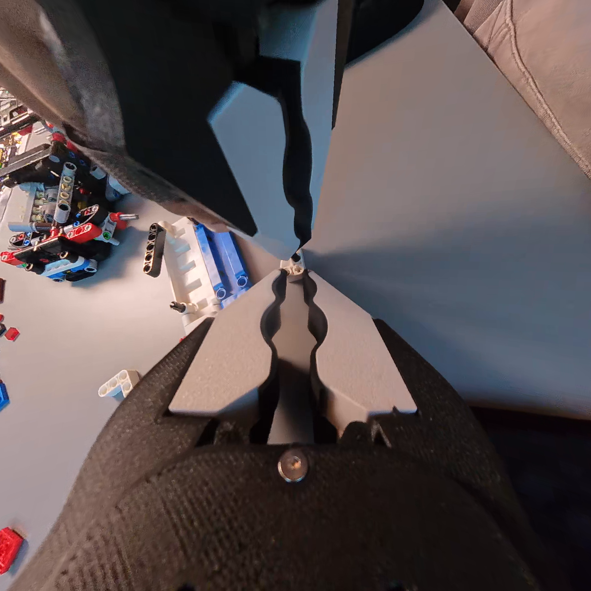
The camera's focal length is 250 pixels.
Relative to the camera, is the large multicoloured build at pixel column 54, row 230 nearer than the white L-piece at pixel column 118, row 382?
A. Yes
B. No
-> B.
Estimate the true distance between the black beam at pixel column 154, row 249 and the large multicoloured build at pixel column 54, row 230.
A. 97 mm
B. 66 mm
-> A.
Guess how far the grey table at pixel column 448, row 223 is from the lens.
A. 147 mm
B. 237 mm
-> A.
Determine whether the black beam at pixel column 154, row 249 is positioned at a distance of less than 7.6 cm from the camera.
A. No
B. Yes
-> A.
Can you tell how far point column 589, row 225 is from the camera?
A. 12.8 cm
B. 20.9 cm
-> A.
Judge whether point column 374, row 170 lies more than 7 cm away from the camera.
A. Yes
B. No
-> A.
